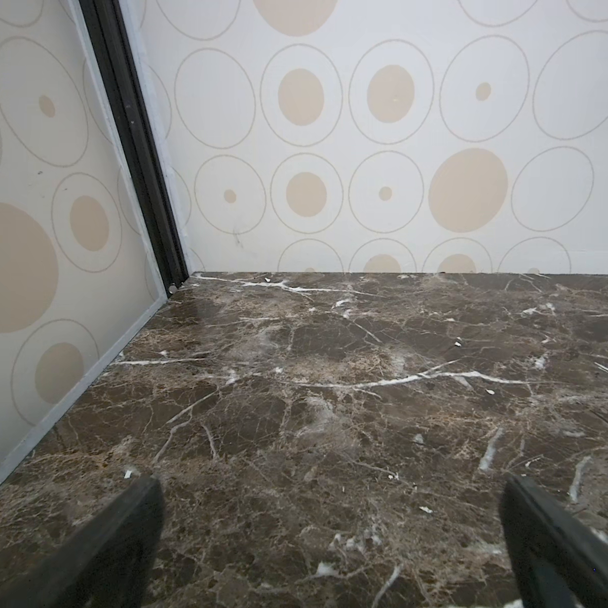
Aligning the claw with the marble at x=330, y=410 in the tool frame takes 0.1 cm to the left and 10.9 cm down.
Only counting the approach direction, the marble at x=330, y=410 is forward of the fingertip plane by 14.9 cm.
